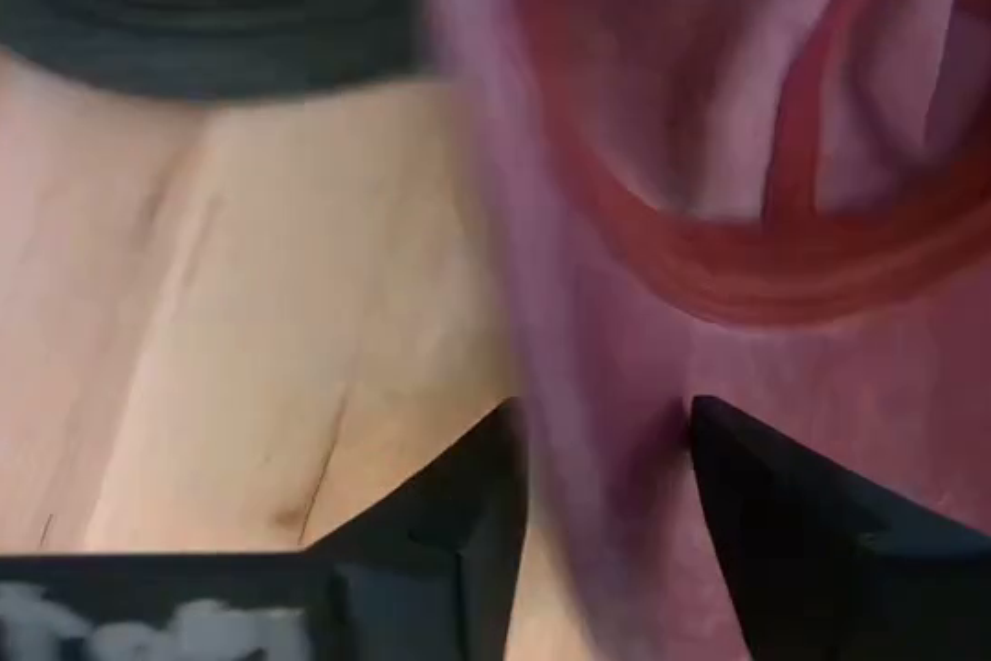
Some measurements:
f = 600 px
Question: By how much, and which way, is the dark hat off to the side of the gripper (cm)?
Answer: Roughly 9.7 cm left for the dark hat.

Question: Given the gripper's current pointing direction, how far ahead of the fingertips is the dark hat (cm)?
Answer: Roughly 5.3 cm ahead of the tips.

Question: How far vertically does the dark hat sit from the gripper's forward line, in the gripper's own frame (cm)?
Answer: Moving 6.9 cm up aligns it.

